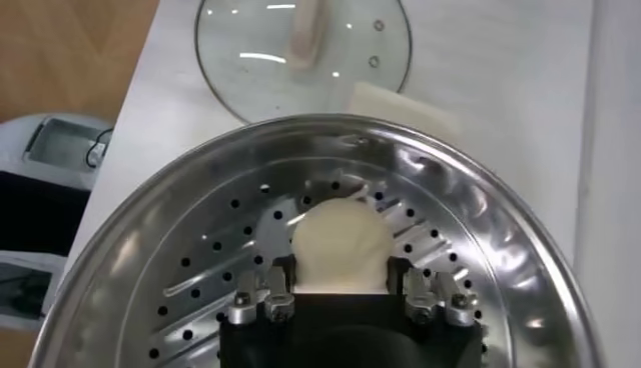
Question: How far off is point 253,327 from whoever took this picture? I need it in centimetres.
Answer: 14.3 cm.

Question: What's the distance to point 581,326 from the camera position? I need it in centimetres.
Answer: 18.0 cm.

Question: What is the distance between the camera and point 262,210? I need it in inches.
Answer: 10.2 in.

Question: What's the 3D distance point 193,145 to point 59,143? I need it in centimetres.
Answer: 81.1 cm.

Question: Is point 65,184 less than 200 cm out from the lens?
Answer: Yes.

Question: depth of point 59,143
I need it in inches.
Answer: 36.8 in.

